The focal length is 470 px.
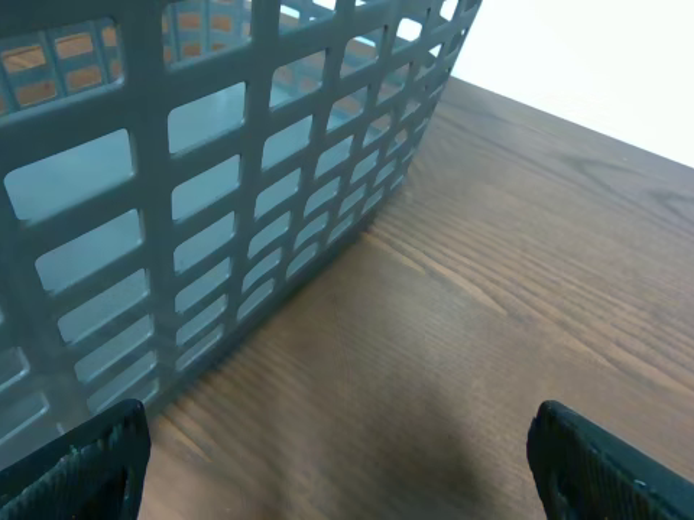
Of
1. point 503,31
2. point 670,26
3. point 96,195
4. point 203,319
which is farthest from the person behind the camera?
point 503,31

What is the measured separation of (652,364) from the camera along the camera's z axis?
0.31m

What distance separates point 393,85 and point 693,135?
1.490ft

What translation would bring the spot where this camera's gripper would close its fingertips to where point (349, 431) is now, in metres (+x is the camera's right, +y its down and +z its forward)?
(0.004, 0.053, 0.144)

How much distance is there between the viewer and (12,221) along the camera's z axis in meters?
0.09

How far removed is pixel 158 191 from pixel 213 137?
0.02 meters

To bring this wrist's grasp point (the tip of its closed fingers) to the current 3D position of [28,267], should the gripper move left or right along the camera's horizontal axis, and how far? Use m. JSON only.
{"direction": "left", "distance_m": 0.065}

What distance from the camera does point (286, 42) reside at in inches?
4.95

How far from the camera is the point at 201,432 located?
22.5cm

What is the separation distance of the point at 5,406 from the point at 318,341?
0.565ft

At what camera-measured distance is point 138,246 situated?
0.402 ft

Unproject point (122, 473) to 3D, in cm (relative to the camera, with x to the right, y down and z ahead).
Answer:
(-4.3, 4.1, 8.8)

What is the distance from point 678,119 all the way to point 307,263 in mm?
482

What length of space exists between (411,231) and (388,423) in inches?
6.20

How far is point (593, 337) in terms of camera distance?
0.31m

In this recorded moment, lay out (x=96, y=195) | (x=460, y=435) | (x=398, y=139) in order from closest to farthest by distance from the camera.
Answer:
(x=96, y=195) → (x=460, y=435) → (x=398, y=139)

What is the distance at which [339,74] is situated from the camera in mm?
158

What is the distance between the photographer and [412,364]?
0.900ft

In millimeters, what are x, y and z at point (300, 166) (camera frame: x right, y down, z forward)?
(-18, -35, 174)

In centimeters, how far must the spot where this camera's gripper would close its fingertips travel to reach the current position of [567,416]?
4.4

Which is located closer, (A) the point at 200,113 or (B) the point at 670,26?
(A) the point at 200,113

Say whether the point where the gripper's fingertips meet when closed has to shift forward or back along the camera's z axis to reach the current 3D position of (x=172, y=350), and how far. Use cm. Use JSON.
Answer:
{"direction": "forward", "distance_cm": 8.3}

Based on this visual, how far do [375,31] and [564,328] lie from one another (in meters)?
0.23

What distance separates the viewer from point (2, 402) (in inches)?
4.55

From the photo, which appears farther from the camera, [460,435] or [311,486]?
[460,435]

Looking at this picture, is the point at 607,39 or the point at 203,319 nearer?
the point at 203,319

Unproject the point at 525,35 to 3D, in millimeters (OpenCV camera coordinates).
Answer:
(201, -253, 531)
